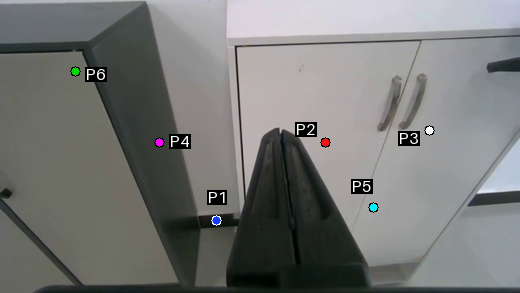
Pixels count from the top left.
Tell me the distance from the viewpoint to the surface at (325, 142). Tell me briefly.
It's about 32.5 centimetres away.

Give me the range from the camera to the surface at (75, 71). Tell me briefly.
It's about 25.0 centimetres away.

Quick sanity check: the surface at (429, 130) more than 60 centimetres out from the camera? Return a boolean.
false

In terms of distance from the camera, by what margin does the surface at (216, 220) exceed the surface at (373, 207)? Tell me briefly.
Close to 29.7 centimetres.

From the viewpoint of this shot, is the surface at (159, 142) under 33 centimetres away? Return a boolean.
false

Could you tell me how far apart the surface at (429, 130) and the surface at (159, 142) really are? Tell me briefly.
Around 38.8 centimetres, point to point.

